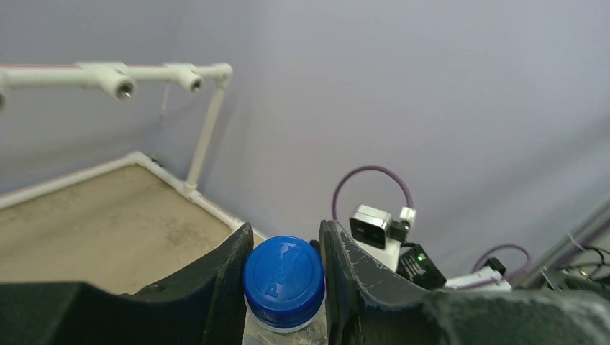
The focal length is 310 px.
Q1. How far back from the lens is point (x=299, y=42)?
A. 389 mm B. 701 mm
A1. B. 701 mm

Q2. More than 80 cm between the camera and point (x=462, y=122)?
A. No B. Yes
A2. A. No

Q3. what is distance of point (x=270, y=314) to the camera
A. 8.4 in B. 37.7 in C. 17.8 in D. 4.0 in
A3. D. 4.0 in

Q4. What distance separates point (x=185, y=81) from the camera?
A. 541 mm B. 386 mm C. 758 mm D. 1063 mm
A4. A. 541 mm

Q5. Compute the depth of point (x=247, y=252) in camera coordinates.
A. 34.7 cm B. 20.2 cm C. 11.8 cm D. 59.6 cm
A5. C. 11.8 cm

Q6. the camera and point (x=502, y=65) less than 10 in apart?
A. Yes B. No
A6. B. No

